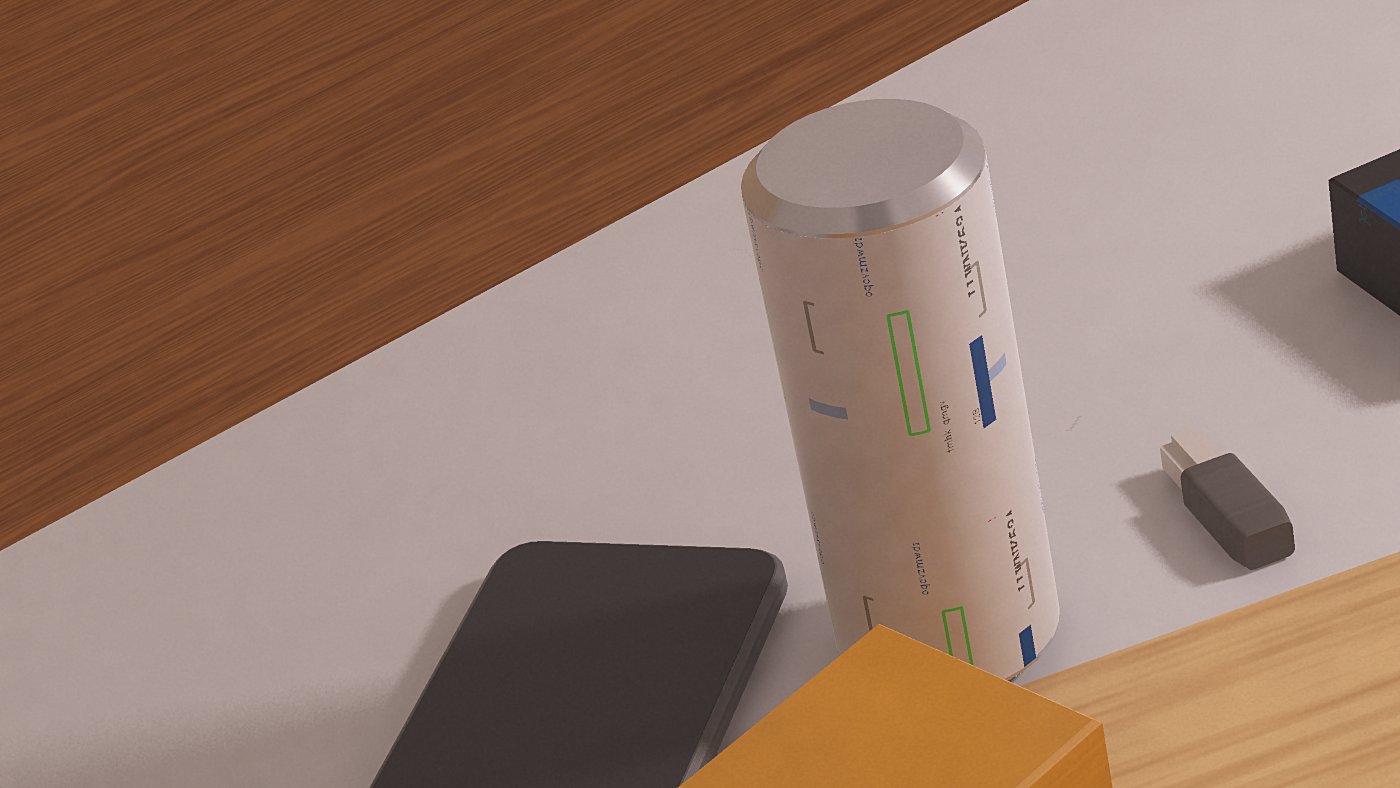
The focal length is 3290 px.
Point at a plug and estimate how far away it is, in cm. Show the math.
Pixel: (1228, 500)
Endpoints: (1200, 522), (1253, 475)
Span in pixels = √((1253 − 1200)² + (522 − 475)²) = 71 px
Actual span ≈ 1.7 cm
Distance = focal length × actual span ÷ span in pixels = 3290 × 1.7 ÷ 71 = 78.8 cm
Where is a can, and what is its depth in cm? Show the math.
Pixel: (904, 380)
Endpoints: (788, 414), (1021, 376)
Span in pixels = √((1021 − 788)² + (414 − 376)²) = 236 px
Actual span ≈ 5.2 cm
Distance = focal length × actual span ÷ span in pixels = 3290 × 5.2 ÷ 236 = 72.5 cm
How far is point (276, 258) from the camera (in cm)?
266.4
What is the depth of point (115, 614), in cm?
85.1
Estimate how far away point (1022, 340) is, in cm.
87.8
